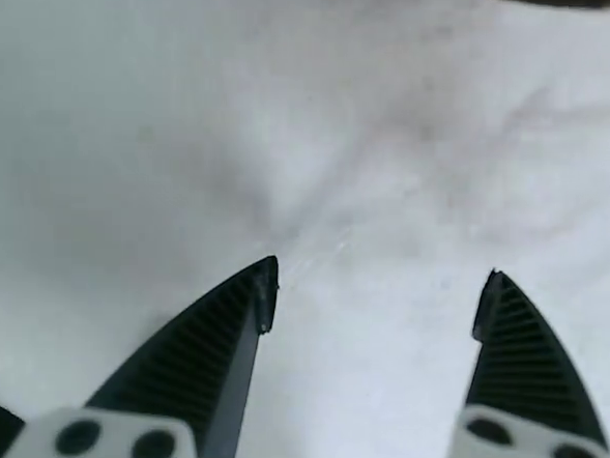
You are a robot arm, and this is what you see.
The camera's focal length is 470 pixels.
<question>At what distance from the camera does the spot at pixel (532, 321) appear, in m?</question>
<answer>0.107 m</answer>
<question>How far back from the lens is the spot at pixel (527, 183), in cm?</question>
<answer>14.3 cm</answer>
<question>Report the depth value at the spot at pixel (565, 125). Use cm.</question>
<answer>13.5 cm</answer>
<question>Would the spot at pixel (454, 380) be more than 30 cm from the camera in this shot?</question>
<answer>no</answer>
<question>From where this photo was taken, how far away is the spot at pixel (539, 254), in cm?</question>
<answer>15.3 cm</answer>
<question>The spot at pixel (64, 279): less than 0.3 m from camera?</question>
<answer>yes</answer>
